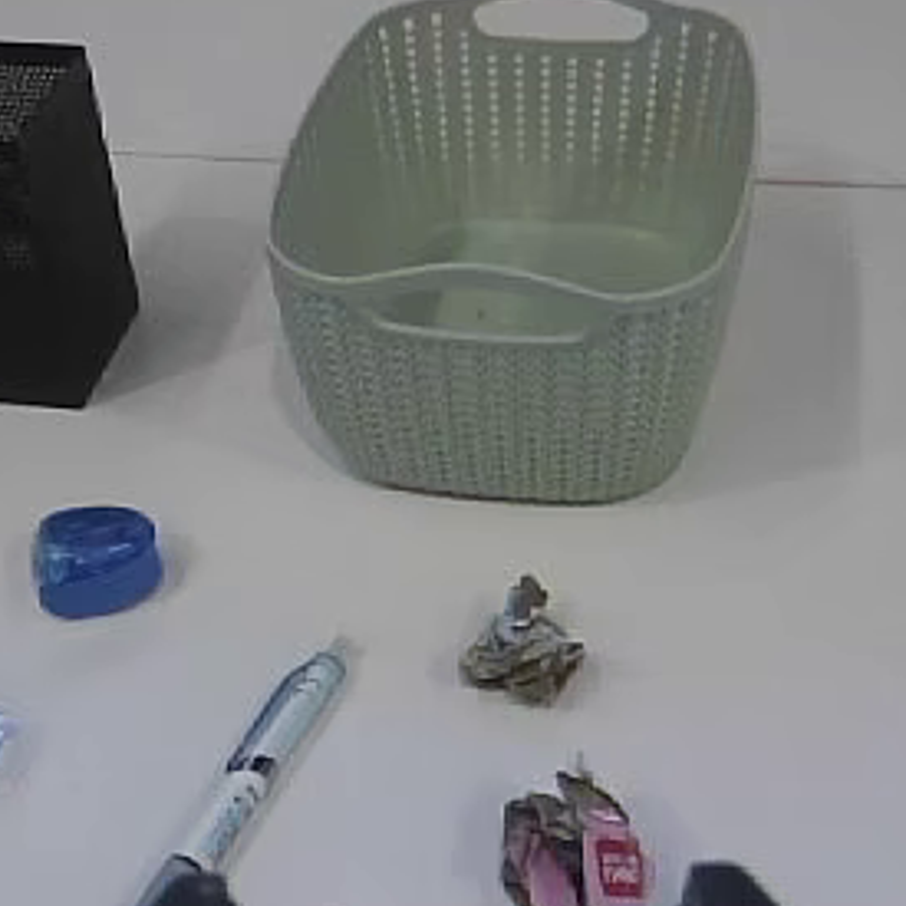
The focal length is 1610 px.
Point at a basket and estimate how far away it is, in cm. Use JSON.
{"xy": [505, 235], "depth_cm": 67.6}
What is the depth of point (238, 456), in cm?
58.0
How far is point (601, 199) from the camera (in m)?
0.670
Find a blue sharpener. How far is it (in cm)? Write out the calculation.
Pixel: (97, 555)
Opposite edges: (34, 563), (159, 563)
Span in the image = 159 - 34 = 125 px
Actual span: about 3.9 cm
Distance from the camera = focal length * actual span / span in the image = 1610 * 3.9 / 125 = 50.2 cm
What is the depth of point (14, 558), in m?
0.543
